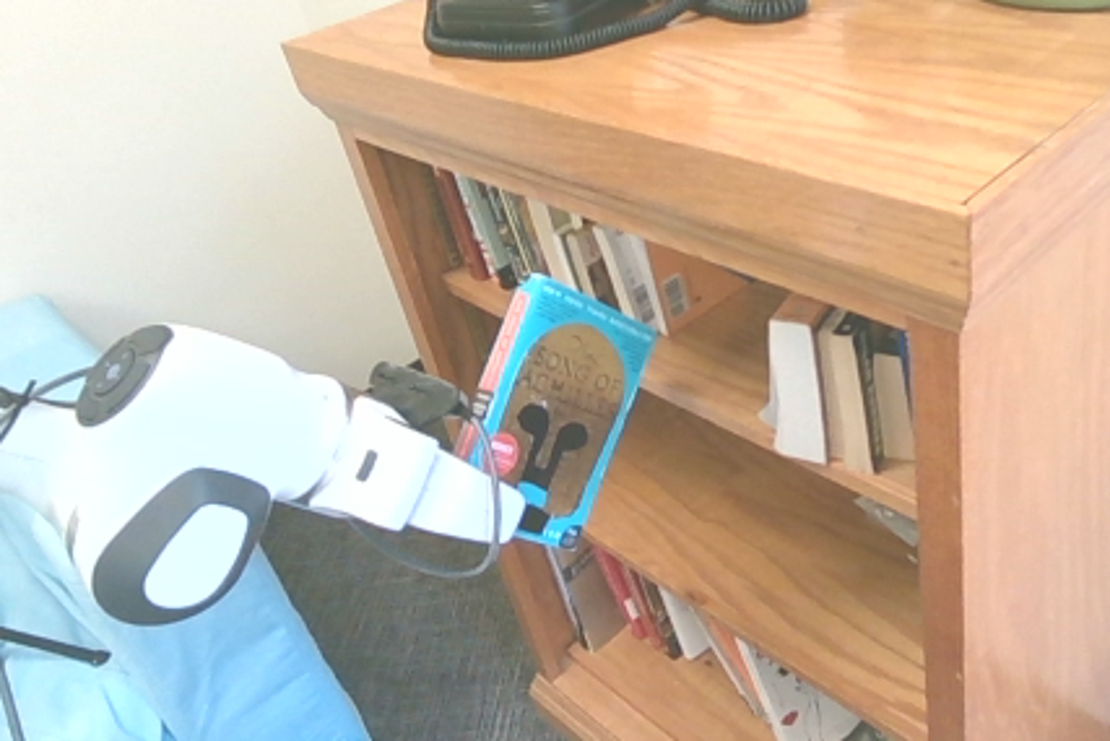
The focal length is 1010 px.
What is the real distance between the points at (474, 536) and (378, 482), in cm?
7.4
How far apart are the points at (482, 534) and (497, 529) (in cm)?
1.2
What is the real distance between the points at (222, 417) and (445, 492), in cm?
14.4
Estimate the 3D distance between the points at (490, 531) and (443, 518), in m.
0.037
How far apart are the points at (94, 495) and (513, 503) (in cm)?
24.7
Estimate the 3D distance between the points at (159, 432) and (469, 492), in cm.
18.7
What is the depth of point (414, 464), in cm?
64.7
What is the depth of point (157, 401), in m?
0.573
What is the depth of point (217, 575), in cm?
60.7
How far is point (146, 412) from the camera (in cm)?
56.9
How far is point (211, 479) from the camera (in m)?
0.592
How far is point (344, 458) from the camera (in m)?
0.655
